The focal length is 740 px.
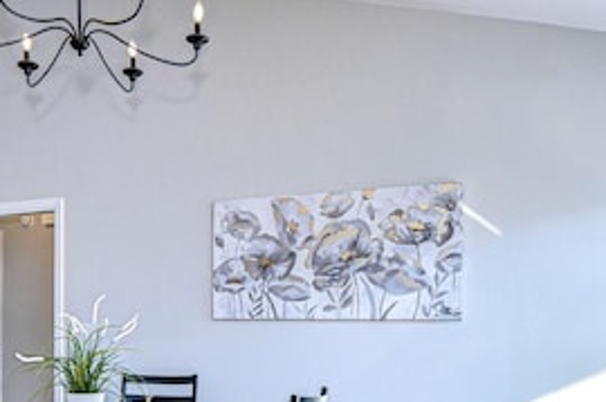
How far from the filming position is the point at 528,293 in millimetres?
4060

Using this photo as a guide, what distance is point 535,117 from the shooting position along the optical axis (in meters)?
4.19

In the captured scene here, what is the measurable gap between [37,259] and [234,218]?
11.7ft

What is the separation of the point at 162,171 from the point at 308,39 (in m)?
1.22

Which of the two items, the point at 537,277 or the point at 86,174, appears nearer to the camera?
the point at 537,277

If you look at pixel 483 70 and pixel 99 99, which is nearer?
pixel 483 70

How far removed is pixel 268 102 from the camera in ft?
15.2

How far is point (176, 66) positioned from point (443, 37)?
1590 mm

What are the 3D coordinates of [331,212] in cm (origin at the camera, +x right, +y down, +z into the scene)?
(15, 8, 438)

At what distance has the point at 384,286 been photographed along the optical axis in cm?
424

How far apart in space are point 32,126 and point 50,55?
52 cm

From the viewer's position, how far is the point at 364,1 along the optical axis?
452cm

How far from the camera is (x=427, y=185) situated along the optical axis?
14.0ft

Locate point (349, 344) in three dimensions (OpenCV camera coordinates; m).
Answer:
(0.26, 0.84, 4.30)

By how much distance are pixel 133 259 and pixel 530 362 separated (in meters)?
2.51

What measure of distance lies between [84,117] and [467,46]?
2.52m

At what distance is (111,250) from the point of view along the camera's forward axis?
4902 mm

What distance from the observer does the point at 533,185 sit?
13.6 feet

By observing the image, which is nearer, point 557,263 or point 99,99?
point 557,263

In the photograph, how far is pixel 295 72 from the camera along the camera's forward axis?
4621 millimetres

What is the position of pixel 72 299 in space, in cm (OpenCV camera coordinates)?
(-160, 68, 498)
